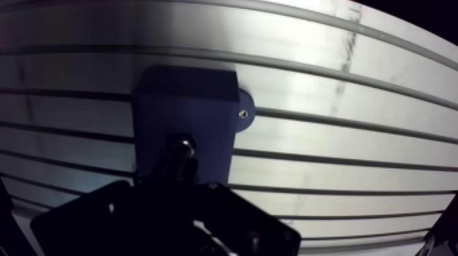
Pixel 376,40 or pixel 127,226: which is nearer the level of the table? Pixel 376,40.
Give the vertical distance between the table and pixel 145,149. 7.1cm.
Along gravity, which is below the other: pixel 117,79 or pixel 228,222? Pixel 117,79.
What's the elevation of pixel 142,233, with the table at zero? 17.2cm.
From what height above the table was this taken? 22.8cm.
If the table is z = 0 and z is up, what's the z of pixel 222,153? 7.1cm.
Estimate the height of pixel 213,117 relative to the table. 7.0cm.
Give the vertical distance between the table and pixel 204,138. 7.0cm.
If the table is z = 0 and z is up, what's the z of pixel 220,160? 7.1cm.
